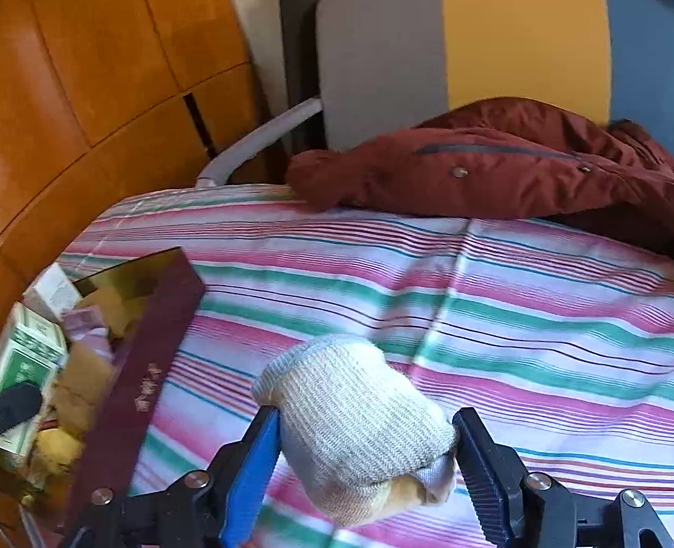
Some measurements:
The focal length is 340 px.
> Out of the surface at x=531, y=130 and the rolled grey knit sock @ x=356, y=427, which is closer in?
The rolled grey knit sock @ x=356, y=427 is closer to the camera.
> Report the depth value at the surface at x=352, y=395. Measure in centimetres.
Close to 10.7 cm.
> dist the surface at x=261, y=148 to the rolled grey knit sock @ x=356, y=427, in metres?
Around 0.806 m.
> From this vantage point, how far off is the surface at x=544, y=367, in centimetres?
Approximately 18.1 cm.
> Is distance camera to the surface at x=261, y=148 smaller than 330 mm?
No.
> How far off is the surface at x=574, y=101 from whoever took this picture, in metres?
I'd say 0.539 m.
